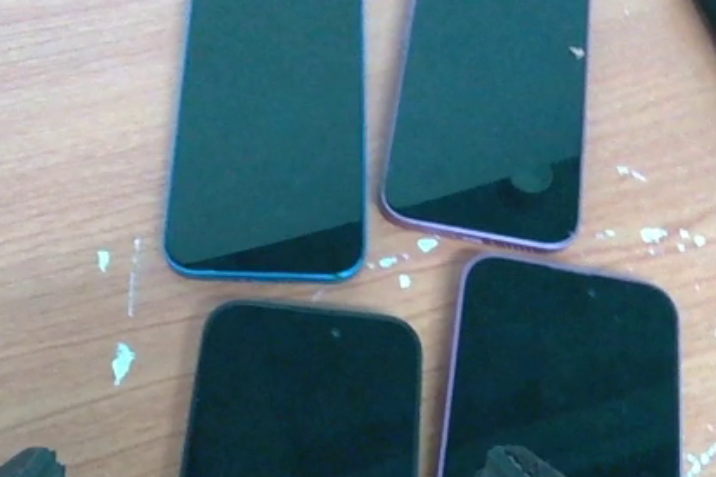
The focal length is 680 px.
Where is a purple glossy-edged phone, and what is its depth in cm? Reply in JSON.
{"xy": [486, 144], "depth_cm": 24.9}
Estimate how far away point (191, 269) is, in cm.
23.2
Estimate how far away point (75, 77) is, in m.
0.275
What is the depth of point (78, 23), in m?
0.286
